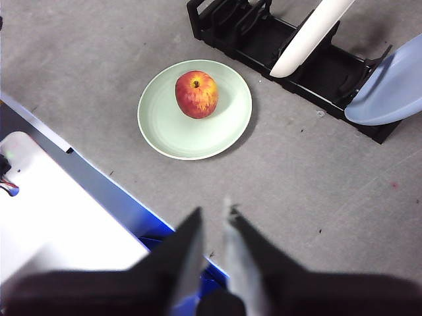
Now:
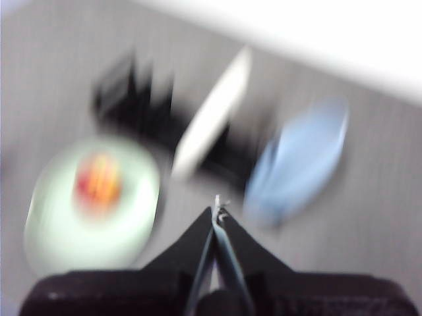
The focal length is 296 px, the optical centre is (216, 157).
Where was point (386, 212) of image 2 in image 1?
out of view
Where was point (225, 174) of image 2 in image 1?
[323, 94]
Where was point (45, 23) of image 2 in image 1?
out of view
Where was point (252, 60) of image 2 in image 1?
out of view
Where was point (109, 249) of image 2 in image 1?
[206, 159]
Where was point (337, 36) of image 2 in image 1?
out of view
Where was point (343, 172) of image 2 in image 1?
out of view
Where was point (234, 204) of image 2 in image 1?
[330, 127]
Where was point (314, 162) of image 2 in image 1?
out of view
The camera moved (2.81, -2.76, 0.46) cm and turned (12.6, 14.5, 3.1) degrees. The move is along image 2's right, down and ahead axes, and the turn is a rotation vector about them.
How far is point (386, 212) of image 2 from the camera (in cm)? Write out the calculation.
Match in image 1: out of view, so can't triangulate
Depth by eye ≈ 53.9 cm
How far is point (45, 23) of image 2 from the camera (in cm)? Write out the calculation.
Match in image 1: out of view, so can't triangulate
Depth by eye ≈ 77.9 cm
